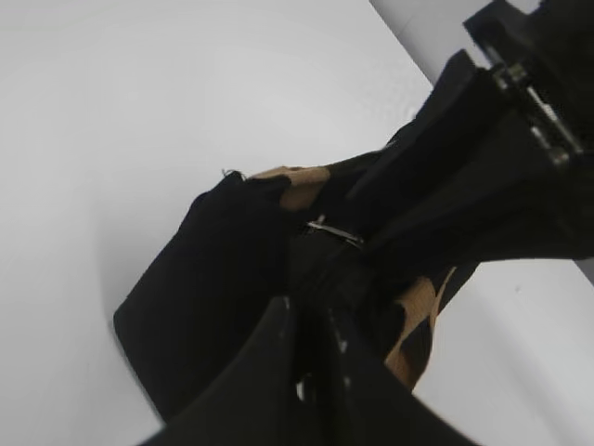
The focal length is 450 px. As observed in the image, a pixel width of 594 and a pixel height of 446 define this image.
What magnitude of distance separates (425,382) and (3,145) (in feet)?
1.271

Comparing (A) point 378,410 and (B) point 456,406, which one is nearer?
(A) point 378,410

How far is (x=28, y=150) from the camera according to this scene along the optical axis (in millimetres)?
352

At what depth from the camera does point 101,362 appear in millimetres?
291

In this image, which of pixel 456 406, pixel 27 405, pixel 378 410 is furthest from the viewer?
pixel 456 406

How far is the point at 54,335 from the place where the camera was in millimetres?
286

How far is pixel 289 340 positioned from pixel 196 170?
34.3 centimetres

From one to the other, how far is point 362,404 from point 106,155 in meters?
0.362

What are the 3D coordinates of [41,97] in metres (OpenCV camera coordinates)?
(-0.220, -0.096, 0.391)

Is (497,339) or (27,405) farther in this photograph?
(497,339)

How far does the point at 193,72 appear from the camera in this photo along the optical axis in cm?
50.1

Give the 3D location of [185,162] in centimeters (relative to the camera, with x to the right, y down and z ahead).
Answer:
(-10.5, -4.4, 41.9)

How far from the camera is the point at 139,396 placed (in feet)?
0.924

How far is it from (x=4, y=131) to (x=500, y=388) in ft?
1.557

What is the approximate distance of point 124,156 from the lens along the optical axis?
390 mm

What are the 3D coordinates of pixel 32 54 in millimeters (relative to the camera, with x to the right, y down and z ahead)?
(-243, -142, 419)

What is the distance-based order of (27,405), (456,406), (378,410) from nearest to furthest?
(378,410) → (27,405) → (456,406)

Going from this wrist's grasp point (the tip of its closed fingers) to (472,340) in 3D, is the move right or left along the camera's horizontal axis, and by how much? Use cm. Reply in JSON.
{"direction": "right", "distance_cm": 16.5}

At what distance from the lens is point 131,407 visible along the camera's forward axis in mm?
279

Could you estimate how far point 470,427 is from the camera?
0.382 metres

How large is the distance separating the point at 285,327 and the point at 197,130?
1.247ft

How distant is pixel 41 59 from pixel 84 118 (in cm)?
8.0

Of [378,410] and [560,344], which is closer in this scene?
[378,410]

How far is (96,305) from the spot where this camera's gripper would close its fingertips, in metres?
0.240

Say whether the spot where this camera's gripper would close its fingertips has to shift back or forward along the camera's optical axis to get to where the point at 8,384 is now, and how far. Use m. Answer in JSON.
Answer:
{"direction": "forward", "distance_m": 0.139}

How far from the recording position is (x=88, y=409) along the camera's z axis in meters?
0.271

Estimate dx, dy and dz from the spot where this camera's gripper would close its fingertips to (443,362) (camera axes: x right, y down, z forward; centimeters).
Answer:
(12.7, 10.4, 29.1)
